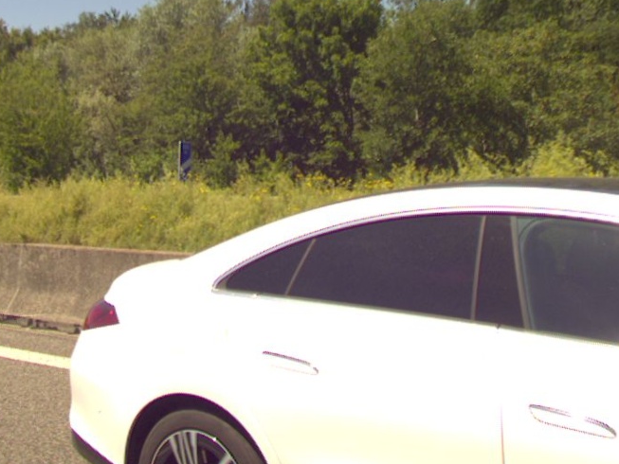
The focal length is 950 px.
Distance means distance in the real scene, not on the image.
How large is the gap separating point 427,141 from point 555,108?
453 cm

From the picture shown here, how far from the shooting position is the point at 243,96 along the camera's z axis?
39084 mm

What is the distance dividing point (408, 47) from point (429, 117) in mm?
2711

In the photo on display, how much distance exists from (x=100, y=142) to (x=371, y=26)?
1875 centimetres

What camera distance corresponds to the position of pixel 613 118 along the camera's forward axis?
114 ft

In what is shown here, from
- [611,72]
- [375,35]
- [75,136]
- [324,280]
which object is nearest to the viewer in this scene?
[324,280]

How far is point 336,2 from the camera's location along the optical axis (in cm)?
4027

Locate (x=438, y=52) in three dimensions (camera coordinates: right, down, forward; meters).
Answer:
(4.49, -6.17, 33.77)

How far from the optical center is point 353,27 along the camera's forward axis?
40.0 meters

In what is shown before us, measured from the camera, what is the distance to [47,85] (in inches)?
1985

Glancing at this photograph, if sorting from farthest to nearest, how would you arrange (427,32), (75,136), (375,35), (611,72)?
(75,136) > (375,35) > (611,72) > (427,32)

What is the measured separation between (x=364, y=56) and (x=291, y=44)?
10.4ft

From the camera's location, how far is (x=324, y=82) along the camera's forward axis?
1592 inches

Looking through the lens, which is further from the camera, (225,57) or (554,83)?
(225,57)

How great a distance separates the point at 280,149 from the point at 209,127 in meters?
3.71

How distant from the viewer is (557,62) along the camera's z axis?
34781mm

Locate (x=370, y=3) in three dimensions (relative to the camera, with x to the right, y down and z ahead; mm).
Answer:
(2469, -9287, 39589)

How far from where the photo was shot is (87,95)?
57906 mm

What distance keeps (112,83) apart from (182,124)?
16346mm

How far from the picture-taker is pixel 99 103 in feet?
167

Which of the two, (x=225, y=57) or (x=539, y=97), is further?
(x=225, y=57)

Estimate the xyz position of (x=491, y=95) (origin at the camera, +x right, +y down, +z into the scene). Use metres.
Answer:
(6.36, -4.74, 34.25)
